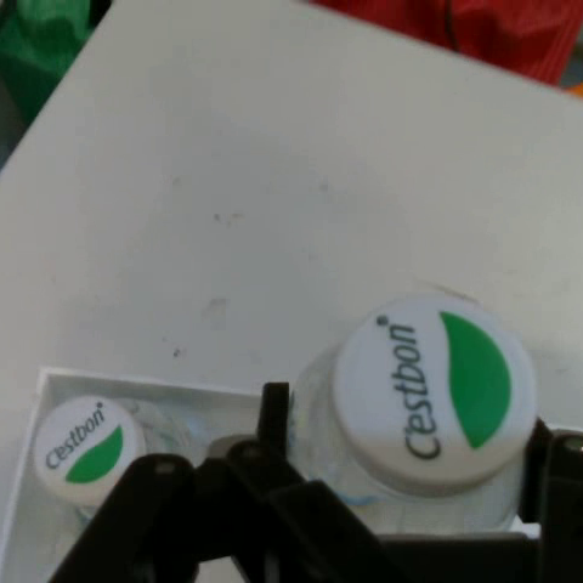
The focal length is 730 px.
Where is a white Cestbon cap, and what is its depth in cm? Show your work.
Location: (89, 437)
Edges: (49, 488), (120, 406)
Size in pixels = sqrt((120 - 49)**2 + (488 - 406)**2) = 108 px
Real size ~ 3.1 cm
Distance from the camera = focal length * real size / size in pixels = 730 * 3.1 / 108 = 21.0 cm
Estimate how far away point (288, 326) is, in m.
0.431
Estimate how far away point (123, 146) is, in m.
0.485
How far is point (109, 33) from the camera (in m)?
0.528
